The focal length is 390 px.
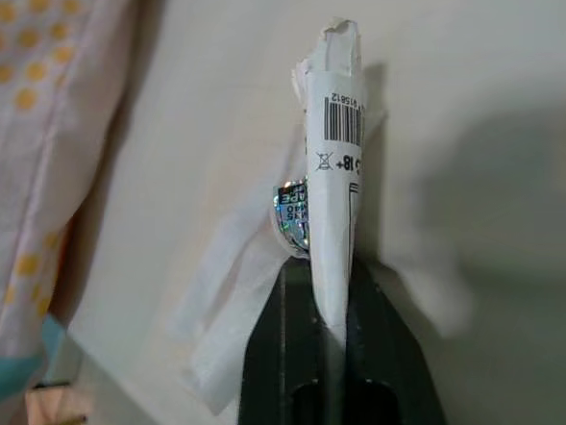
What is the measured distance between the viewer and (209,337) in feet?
0.355

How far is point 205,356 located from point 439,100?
8.8 centimetres

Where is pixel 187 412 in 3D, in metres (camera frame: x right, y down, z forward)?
(-0.029, 0.060, 0.117)

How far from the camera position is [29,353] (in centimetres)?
19.9

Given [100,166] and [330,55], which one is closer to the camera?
[330,55]

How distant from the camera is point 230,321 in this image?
0.108 meters

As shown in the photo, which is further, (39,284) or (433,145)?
(39,284)

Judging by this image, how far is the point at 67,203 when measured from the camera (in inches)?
7.63

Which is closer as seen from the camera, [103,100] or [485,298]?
[485,298]

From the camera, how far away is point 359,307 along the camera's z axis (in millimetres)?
72

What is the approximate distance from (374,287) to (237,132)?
80 millimetres

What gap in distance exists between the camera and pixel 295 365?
63 millimetres

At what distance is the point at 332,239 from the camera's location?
76 mm

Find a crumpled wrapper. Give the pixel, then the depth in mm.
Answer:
(331,179), 80 mm

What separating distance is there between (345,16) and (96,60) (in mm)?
131

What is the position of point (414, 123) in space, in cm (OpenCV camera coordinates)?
(3.1, -2.1, 9.0)

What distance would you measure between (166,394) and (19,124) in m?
0.133

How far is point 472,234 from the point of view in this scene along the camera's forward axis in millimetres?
78
